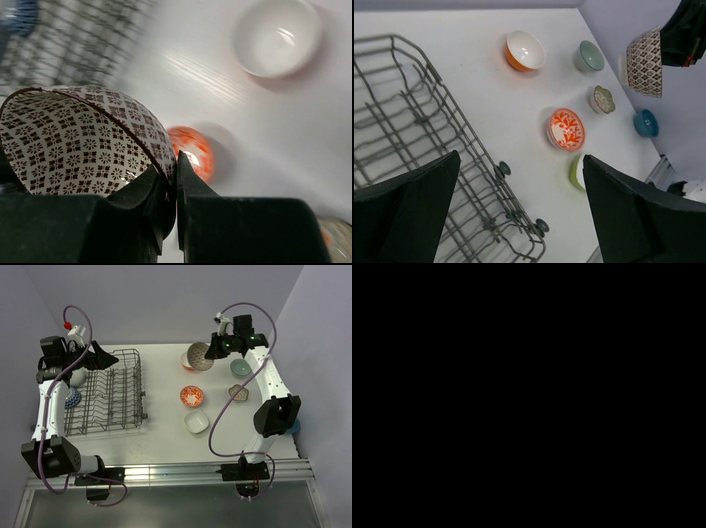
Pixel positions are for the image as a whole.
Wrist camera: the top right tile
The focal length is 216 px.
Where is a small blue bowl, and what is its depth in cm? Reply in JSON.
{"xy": [645, 122], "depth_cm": 83.9}
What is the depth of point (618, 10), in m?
0.799
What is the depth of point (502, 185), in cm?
36.6
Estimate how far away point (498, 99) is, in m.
0.518
